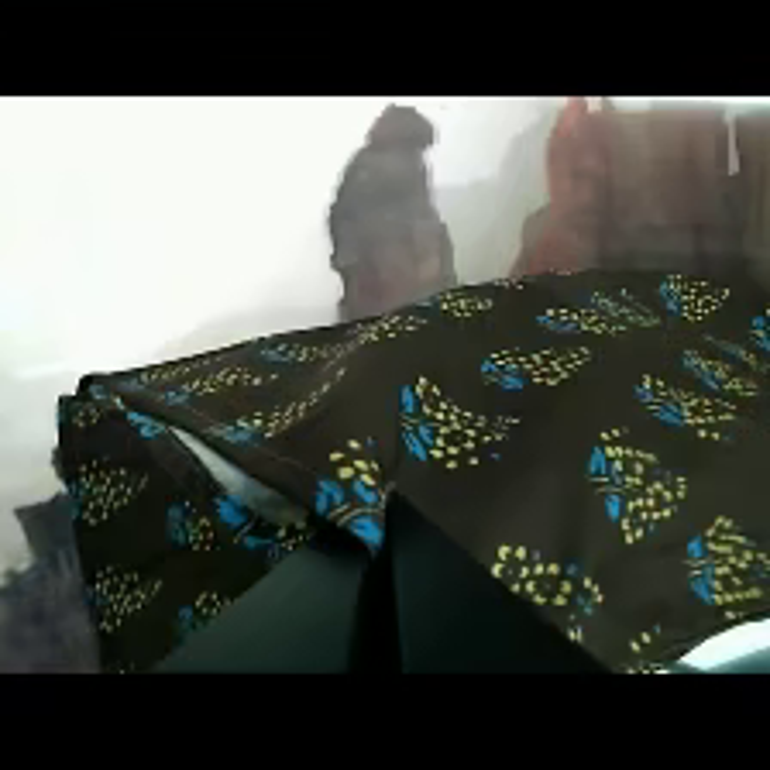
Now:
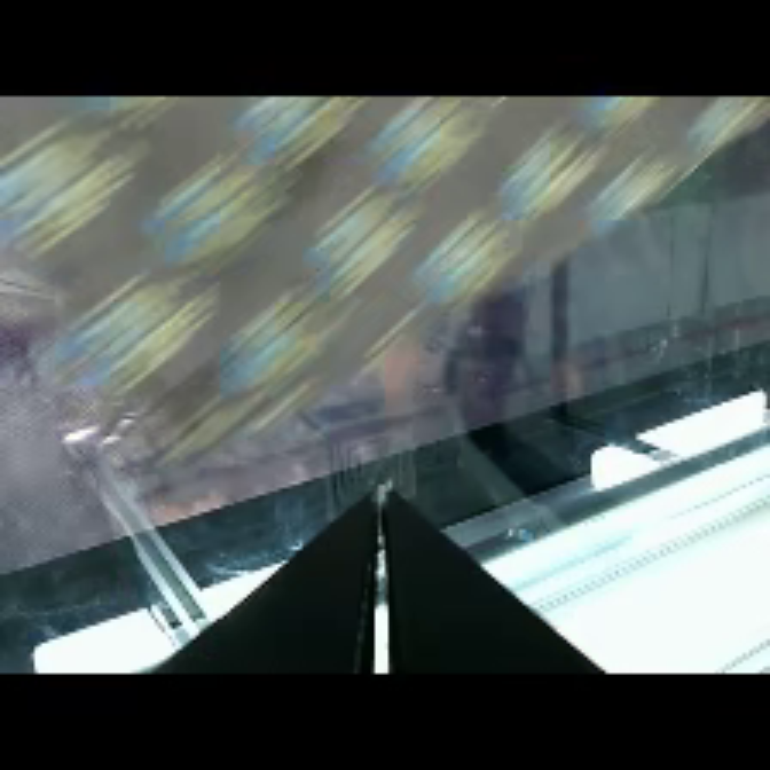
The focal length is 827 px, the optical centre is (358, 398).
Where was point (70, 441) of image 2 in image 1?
out of view
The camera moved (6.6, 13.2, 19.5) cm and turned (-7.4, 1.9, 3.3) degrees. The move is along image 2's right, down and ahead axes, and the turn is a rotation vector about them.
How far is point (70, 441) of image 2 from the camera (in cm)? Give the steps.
Match in image 1: out of view, so can't triangulate
Estimated depth ≈ 25.9 cm
